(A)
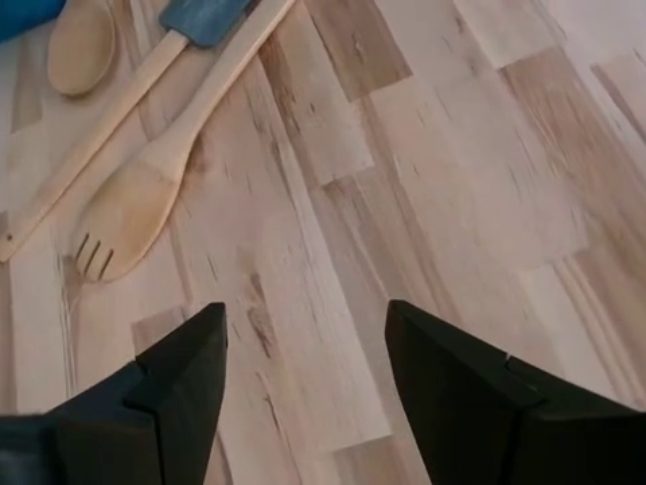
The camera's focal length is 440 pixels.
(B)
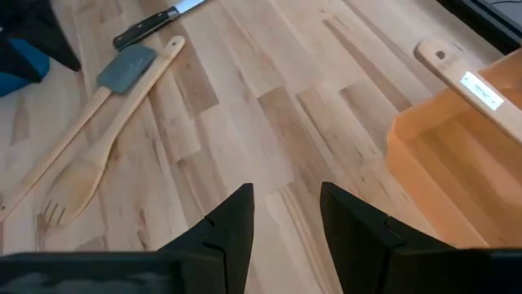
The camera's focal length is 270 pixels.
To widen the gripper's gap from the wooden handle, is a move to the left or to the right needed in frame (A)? right
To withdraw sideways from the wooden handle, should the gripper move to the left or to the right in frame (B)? left
